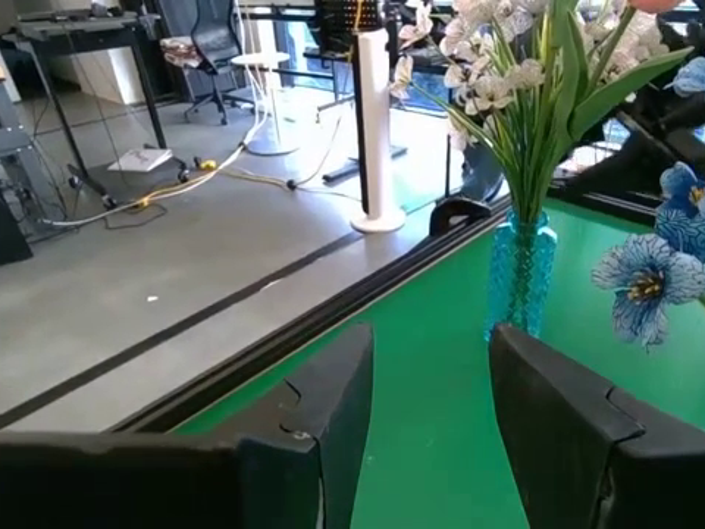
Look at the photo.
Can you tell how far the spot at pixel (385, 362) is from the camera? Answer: Looks like 46.2 cm.
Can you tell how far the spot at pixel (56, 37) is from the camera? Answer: Looks like 263.5 cm.
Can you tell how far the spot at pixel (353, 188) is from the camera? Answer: Looks like 306.6 cm.
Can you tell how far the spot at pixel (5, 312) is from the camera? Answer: Looks like 215.1 cm.
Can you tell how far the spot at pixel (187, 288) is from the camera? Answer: Looks like 220.9 cm.
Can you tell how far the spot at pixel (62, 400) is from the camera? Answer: Looks like 166.9 cm.
